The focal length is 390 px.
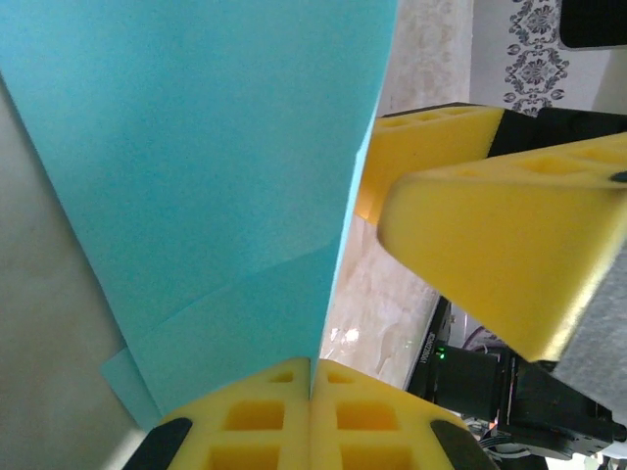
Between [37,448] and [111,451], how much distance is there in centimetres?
1.7

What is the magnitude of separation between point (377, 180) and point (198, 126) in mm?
56

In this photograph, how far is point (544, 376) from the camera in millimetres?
330

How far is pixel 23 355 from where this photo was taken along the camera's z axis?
65mm

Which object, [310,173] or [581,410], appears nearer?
[310,173]

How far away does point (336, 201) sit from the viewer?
4.11 inches

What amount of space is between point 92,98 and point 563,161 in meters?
0.09

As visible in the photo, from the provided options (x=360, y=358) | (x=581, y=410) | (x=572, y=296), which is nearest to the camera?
(x=572, y=296)

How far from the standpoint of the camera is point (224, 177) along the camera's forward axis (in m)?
0.09

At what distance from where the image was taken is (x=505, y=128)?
126 mm

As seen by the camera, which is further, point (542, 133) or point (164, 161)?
point (542, 133)

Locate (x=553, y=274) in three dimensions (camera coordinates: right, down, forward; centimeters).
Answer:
(4.0, 0.6, 6.3)

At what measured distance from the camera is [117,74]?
76 mm

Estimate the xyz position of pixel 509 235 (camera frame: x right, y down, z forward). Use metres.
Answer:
(0.034, 0.000, 0.065)

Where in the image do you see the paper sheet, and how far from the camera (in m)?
(216, 166), 0.091 m

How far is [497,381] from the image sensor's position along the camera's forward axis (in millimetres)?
356

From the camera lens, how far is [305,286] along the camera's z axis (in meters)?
0.11

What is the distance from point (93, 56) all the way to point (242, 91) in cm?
3.1
